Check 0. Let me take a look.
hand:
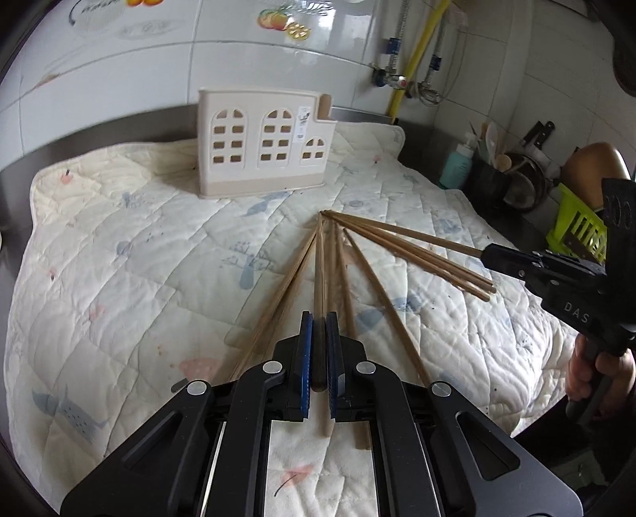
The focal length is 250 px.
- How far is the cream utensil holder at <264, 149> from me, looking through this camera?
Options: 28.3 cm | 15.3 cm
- 28.3 cm
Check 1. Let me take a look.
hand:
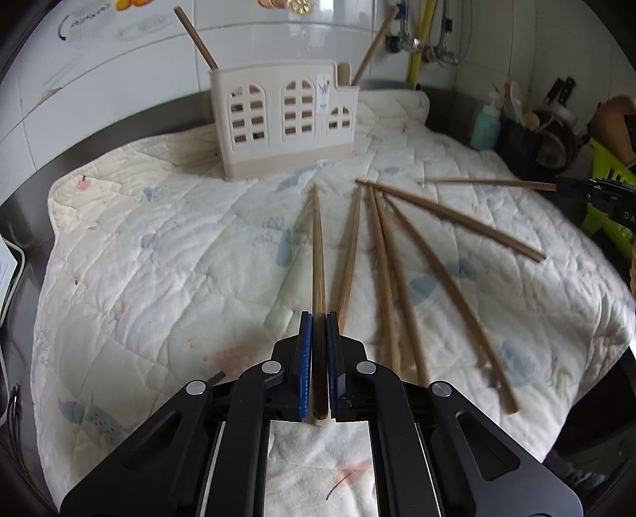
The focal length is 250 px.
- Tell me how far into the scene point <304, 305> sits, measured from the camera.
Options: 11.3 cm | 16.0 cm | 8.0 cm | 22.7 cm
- 16.0 cm
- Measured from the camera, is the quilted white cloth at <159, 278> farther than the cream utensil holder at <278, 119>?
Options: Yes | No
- No
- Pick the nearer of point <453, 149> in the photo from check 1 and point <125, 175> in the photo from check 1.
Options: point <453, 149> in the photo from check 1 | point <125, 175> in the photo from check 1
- point <125, 175> in the photo from check 1
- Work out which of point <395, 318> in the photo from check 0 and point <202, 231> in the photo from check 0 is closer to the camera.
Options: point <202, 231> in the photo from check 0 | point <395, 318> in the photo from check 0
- point <395, 318> in the photo from check 0
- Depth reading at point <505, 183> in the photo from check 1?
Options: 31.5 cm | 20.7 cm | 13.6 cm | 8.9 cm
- 31.5 cm
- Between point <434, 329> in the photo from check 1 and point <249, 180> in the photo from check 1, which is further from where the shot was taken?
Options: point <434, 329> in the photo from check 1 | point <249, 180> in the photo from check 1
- point <249, 180> in the photo from check 1
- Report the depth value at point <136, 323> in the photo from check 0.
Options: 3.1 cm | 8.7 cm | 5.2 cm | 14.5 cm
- 14.5 cm
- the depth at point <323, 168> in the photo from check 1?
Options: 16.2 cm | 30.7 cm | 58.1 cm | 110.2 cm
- 30.7 cm
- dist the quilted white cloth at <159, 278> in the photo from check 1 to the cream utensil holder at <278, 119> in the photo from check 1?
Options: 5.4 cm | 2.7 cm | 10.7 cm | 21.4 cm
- 21.4 cm
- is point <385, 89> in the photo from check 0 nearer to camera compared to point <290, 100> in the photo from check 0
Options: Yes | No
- No
